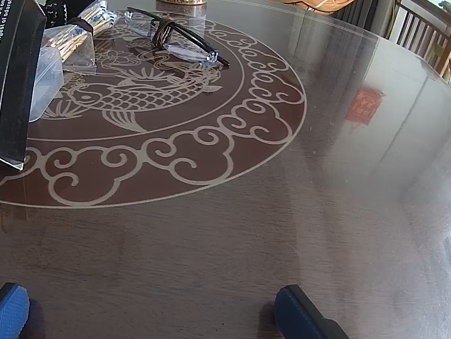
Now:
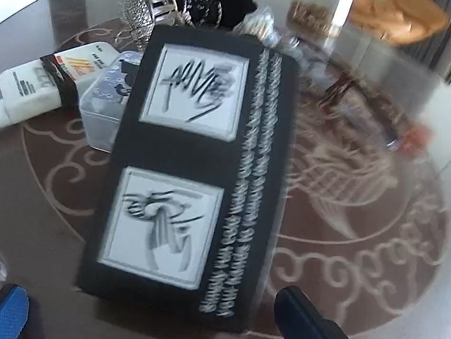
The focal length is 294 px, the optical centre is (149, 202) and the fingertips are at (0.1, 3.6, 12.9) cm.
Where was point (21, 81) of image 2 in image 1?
out of view
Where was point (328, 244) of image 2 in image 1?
[111, 139]
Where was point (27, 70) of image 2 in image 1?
out of view
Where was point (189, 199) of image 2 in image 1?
out of view
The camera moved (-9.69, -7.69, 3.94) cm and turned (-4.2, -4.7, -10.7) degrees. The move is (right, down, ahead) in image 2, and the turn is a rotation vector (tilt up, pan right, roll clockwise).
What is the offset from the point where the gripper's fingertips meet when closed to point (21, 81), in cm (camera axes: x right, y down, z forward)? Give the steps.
Same point in image 1: out of view, so can't triangulate
Estimated depth ≈ 17.1 cm
Right of the camera ≈ -8.6 cm
Down from the camera ≈ -8.1 cm
From the fingertips = (right, down, depth) - fingertips = (-8.6, -8.1, 17.1) - (0.1, 3.6, 12.9) = (-8.7, -11.7, 4.2) cm
Would the fingertips close on that exact spot? no
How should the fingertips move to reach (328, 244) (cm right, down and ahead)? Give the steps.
Same point in image 1: (111, 139)
Lens distortion: too large to triangulate
Estimated depth ≈ 13.6 cm
Right of the camera ≈ 9.6 cm
Down from the camera ≈ 2.2 cm
From the fingertips = (right, down, depth) - fingertips = (9.6, 2.2, 13.6) - (0.1, 3.6, 12.9) = (9.5, -1.4, 0.7) cm
Would the fingertips close on that exact spot? no
